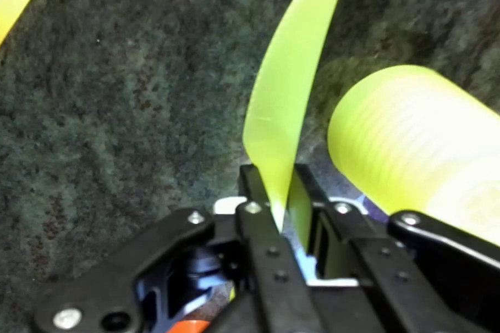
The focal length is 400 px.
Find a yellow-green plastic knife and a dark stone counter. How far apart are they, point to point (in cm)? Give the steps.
Yellow-green plastic knife: at (286, 78), depth ~ 15.2 cm
Dark stone counter: at (92, 116), depth ~ 22.8 cm
Gap across the image ~ 9.4 cm
Depth gap = 22.8 - 15.2 = 7.6 cm
Total distance = sqrt(gap across the image**2 + depth gap**2) = sqrt(9.4**2 + 7.6**2) = 12.1 cm
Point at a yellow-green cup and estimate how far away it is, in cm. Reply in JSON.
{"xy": [432, 144], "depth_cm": 16.3}
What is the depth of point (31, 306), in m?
0.285
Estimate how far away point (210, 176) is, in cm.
24.6
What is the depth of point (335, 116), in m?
0.228
